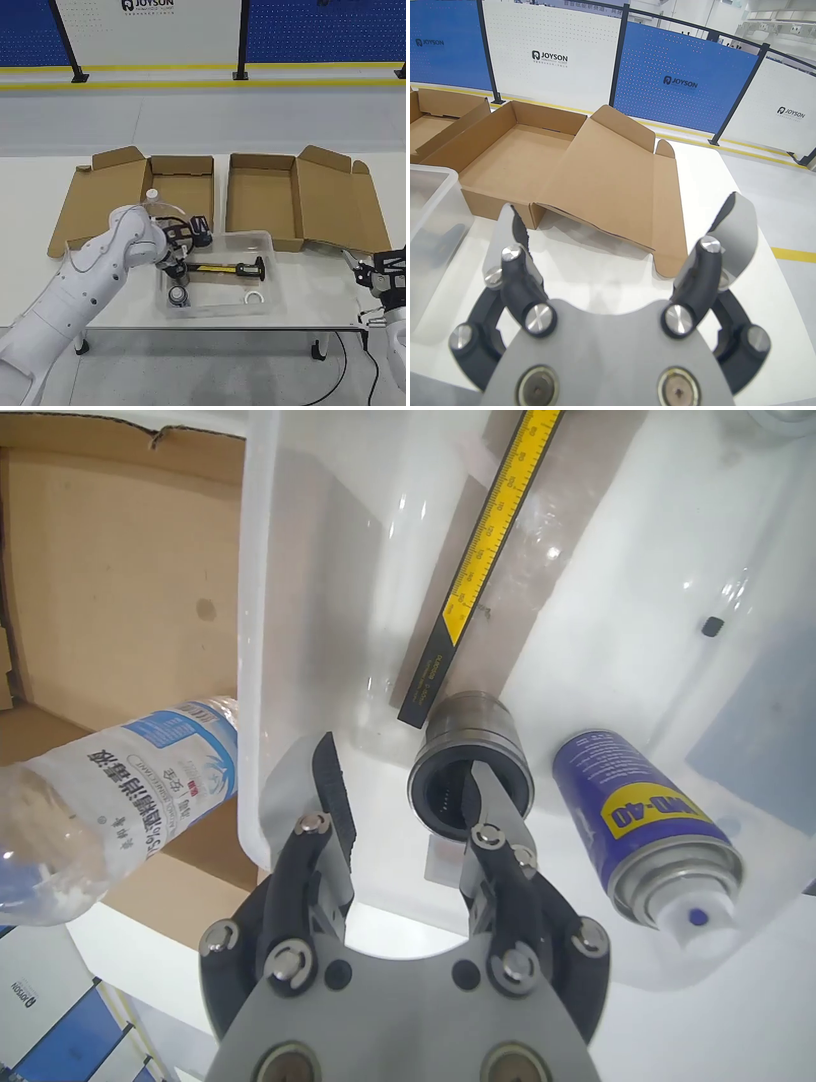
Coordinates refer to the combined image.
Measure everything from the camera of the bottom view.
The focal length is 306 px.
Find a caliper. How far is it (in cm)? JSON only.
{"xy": [494, 524], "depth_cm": 13.3}
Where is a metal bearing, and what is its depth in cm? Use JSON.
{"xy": [470, 722], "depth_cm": 13.5}
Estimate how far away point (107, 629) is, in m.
0.20
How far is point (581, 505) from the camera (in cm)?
13.0
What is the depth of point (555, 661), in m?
0.16
